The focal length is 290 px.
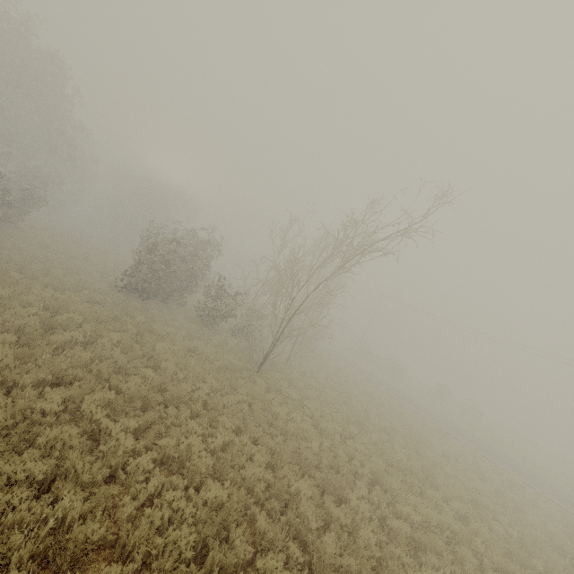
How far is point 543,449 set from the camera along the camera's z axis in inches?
1298

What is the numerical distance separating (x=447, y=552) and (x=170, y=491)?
7.15 meters

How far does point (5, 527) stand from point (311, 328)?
27.8 metres

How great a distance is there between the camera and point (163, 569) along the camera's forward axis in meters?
4.40

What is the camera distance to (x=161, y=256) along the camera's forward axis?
18703 millimetres

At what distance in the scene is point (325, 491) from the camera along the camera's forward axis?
26.9 ft

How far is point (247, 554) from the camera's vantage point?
199 inches

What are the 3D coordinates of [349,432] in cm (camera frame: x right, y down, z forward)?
(279, 653, 1287)

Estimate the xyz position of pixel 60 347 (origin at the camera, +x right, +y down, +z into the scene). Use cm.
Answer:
(-736, 197, 933)

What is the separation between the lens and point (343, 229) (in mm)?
16391

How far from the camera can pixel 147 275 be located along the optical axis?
61.4ft

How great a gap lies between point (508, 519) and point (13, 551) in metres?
16.0

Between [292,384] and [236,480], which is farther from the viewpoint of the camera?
[292,384]

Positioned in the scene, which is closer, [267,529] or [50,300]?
[267,529]

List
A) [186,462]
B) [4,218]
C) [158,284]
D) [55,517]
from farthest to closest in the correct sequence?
[4,218], [158,284], [186,462], [55,517]

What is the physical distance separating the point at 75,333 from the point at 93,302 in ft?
19.7

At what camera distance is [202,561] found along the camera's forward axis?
467cm

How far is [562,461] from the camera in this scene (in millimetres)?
31219

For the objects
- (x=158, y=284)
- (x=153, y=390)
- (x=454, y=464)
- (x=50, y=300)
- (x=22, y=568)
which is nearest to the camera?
(x=22, y=568)

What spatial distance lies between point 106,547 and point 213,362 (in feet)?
33.0

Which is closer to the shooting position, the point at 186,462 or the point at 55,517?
the point at 55,517
